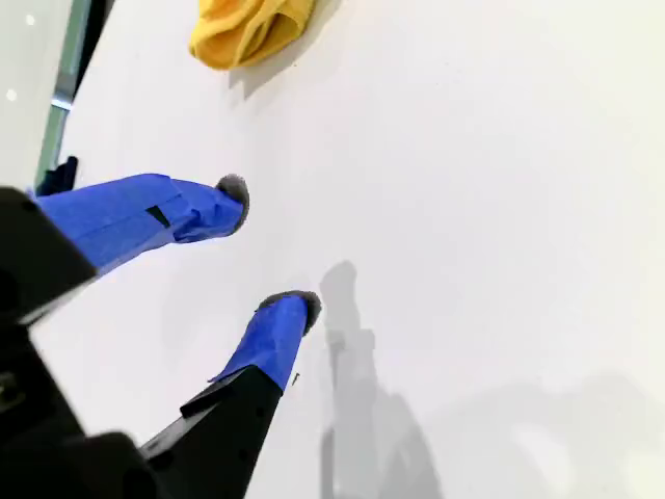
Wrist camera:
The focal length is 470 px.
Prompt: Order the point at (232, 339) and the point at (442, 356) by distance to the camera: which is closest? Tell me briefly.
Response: Pretty sure it's the point at (442, 356).

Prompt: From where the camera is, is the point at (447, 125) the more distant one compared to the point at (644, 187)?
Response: Yes

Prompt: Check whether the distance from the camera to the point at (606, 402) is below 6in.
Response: Yes

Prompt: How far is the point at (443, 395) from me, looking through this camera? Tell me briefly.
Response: Approximately 5.9in.

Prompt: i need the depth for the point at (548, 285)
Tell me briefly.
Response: 5.2in.

